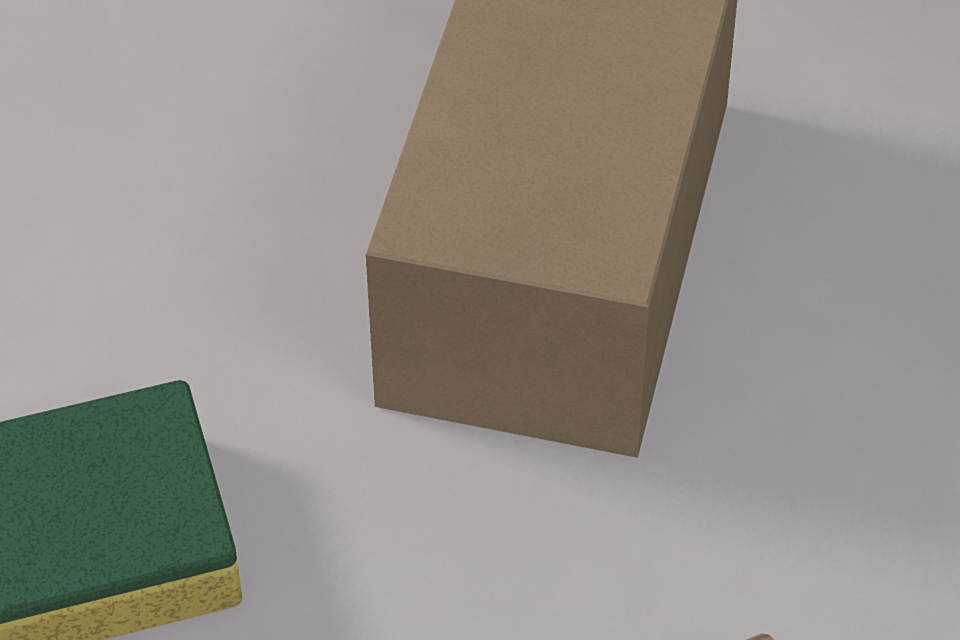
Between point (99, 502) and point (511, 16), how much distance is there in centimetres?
17.8

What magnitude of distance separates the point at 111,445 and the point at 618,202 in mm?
148

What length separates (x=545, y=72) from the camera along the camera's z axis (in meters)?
0.731

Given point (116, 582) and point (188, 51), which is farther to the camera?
point (188, 51)

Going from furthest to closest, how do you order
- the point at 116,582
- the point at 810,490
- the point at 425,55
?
1. the point at 425,55
2. the point at 810,490
3. the point at 116,582

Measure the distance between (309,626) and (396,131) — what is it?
176mm

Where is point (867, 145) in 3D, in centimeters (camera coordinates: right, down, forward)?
(11.7, -5.3, 80.4)

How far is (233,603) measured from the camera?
0.700 metres

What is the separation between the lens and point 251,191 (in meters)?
0.794

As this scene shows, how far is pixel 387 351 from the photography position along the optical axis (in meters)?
0.722

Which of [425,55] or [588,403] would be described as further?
[425,55]

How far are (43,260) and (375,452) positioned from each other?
0.120m

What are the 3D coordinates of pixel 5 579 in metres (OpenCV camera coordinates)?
(-0.121, 0.066, 0.679)

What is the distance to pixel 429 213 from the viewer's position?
699 mm

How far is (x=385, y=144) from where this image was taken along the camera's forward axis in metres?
0.806

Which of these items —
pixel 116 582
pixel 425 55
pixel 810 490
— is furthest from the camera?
pixel 425 55

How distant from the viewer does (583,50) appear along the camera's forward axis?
2.414ft

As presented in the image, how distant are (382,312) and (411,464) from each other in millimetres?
48

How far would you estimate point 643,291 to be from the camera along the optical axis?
2.240ft

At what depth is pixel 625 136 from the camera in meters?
0.716

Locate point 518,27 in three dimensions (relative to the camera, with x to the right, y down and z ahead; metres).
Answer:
(0.011, -0.081, 0.741)

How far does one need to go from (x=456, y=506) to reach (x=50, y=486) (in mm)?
109

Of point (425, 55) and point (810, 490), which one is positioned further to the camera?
point (425, 55)
